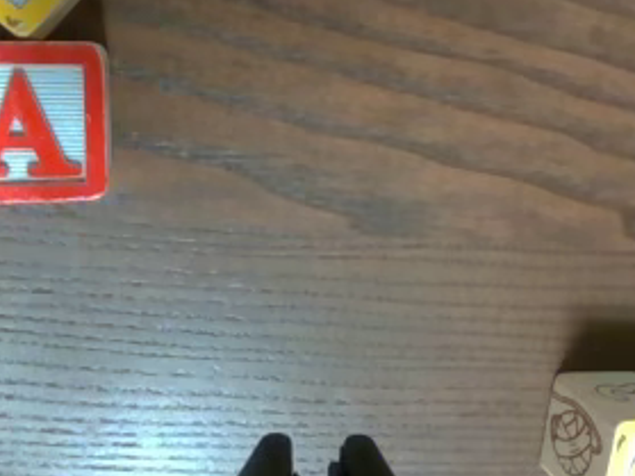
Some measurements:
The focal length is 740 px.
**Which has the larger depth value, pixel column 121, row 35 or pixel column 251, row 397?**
pixel column 251, row 397

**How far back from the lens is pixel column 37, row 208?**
~17.1 cm

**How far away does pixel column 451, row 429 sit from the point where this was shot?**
~21.3 cm

